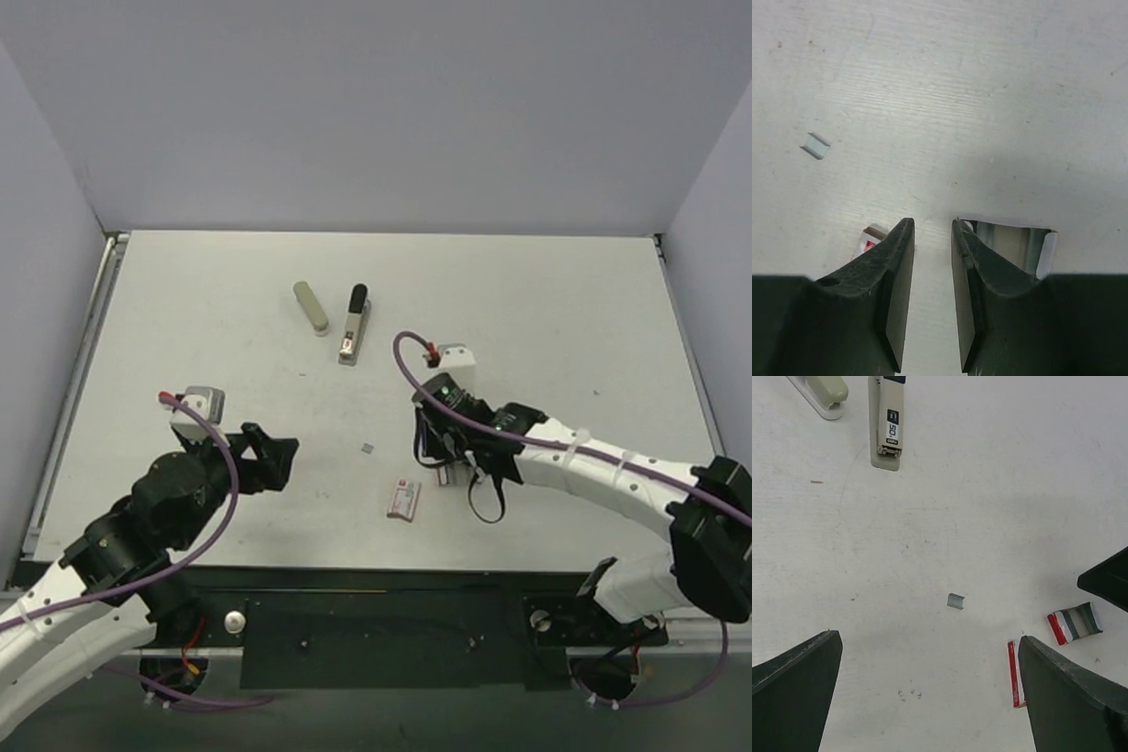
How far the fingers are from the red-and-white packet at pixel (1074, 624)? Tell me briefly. Distance is 12.6 in.
